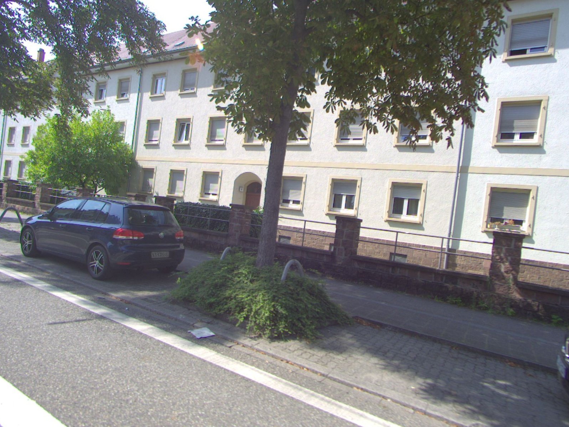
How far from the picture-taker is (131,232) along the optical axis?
20.5 ft

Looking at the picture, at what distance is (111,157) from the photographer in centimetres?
2079

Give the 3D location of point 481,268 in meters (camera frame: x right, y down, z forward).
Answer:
(7.16, 1.90, 12.56)

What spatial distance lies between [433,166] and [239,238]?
8197 millimetres

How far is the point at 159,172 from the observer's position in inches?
872

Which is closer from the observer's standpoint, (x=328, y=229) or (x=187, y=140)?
(x=328, y=229)

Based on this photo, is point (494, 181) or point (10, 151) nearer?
point (494, 181)

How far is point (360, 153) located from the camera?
15.3 metres

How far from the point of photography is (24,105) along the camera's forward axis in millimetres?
13883

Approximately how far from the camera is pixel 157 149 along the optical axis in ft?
73.4

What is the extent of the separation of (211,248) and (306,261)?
3445mm

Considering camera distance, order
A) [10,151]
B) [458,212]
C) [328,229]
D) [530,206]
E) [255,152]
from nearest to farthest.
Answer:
[530,206] < [458,212] < [328,229] < [255,152] < [10,151]

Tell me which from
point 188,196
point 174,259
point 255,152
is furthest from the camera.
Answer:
point 188,196

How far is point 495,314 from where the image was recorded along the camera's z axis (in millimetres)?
6939

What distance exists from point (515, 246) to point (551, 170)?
6.63 metres

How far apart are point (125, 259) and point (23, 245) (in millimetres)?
3342

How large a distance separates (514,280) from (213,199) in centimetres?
1536

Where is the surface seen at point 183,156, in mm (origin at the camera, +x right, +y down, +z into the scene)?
(-6000, -3252, 21102)

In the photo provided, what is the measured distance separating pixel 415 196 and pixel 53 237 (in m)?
12.2

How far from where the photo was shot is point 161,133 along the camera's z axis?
22.3m

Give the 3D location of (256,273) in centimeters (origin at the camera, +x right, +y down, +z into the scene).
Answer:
(-44, 90, 546)

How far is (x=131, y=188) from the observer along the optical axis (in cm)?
2344

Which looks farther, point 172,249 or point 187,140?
point 187,140
